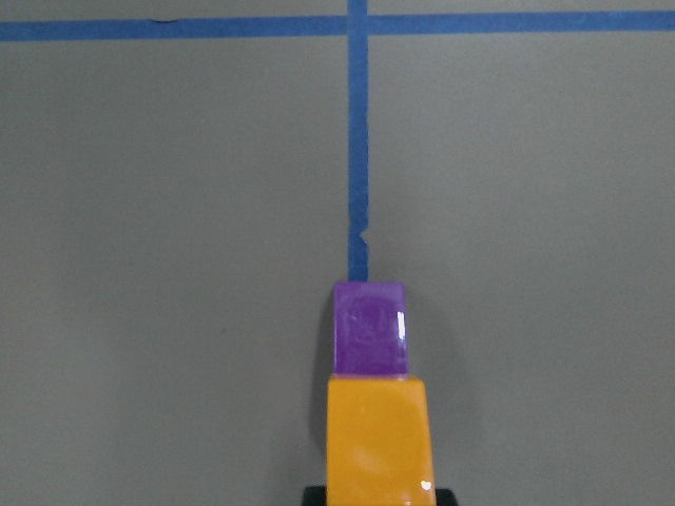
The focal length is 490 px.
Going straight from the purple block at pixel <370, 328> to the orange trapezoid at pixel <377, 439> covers 5.8 cm.
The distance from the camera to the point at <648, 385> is 22.9 cm.
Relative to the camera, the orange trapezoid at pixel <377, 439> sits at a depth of 15.0 cm.
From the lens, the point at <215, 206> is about 23.7 cm away.
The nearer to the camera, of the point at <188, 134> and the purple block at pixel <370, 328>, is the purple block at pixel <370, 328>.
